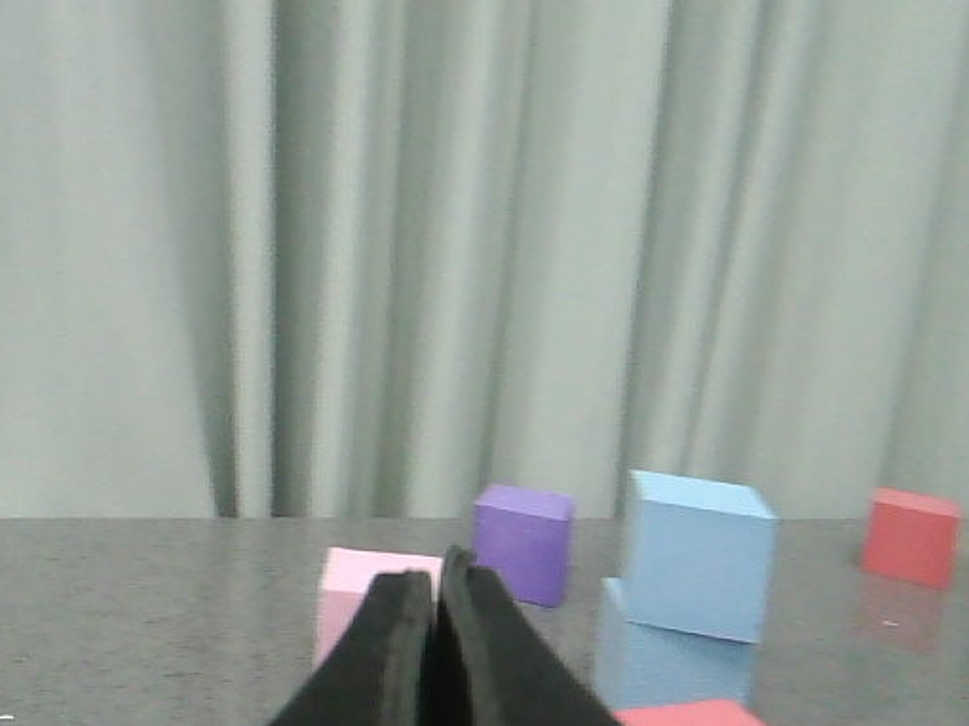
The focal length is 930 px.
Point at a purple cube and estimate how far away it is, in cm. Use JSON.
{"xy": [521, 523], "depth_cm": 60.7}
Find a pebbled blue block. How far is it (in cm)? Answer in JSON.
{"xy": [700, 536], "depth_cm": 43.1}
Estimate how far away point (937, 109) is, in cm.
87.9
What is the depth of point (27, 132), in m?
0.63
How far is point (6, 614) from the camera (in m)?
0.52
